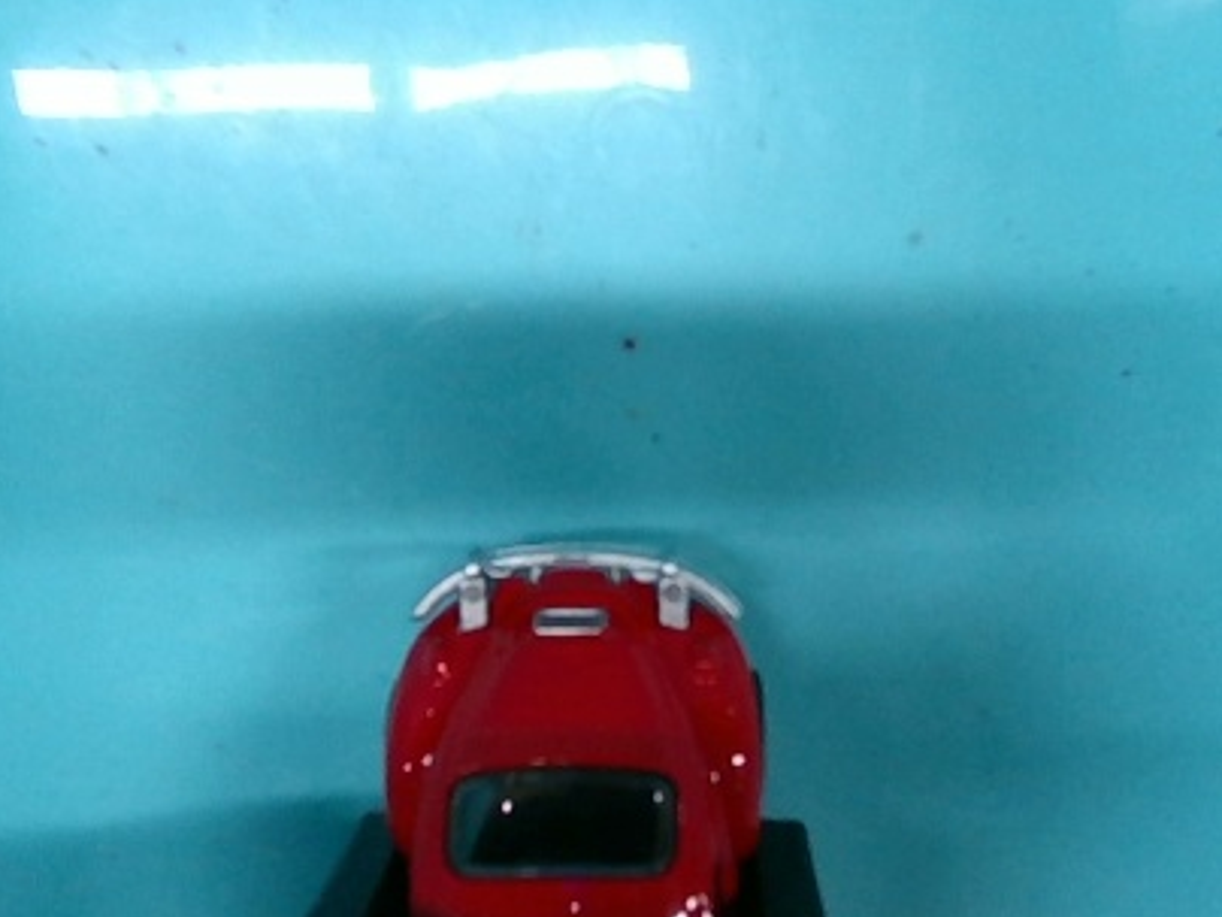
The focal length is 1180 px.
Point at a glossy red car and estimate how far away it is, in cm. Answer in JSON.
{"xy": [576, 758], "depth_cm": 12.3}
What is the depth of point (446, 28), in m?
0.144
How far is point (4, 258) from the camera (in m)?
0.144
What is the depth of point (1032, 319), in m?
0.159
